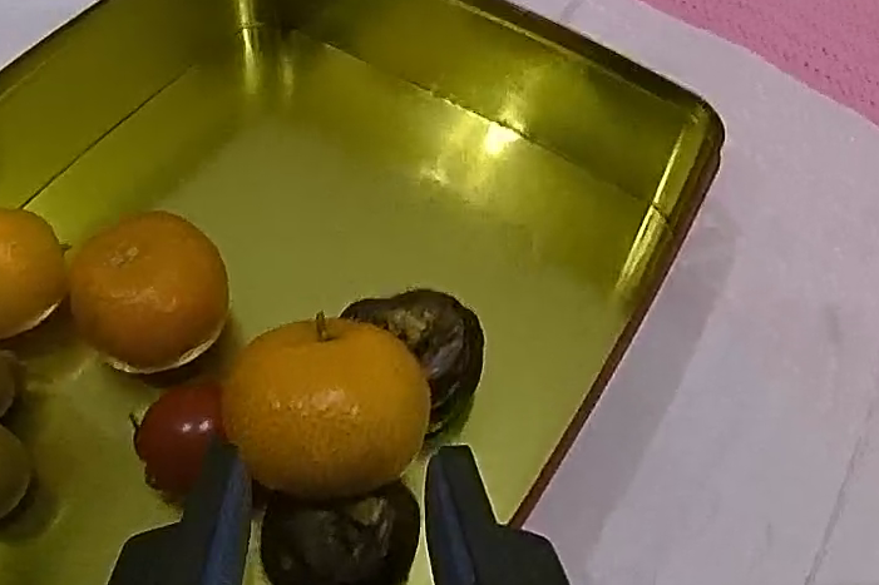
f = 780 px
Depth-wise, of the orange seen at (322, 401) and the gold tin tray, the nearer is the orange.
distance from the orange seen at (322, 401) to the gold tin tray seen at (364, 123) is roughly 5 inches
